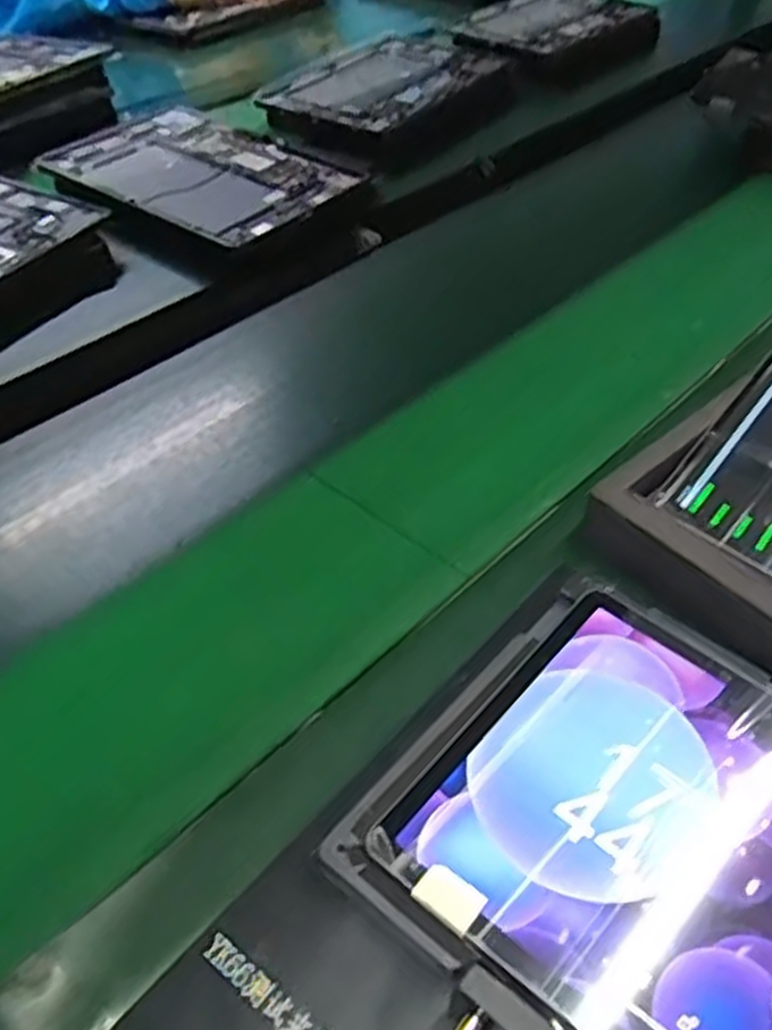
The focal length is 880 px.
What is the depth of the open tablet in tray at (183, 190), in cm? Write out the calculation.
Opposite edges: (35, 166), (371, 197)
Actual span ≈ 29.4 cm
Apparent span = √((371 − 35)² + (197 − 166)²) = 337 px
Distance from the camera = focal length × actual span / apparent span = 880 × 29.4 / 337 = 76.8 cm
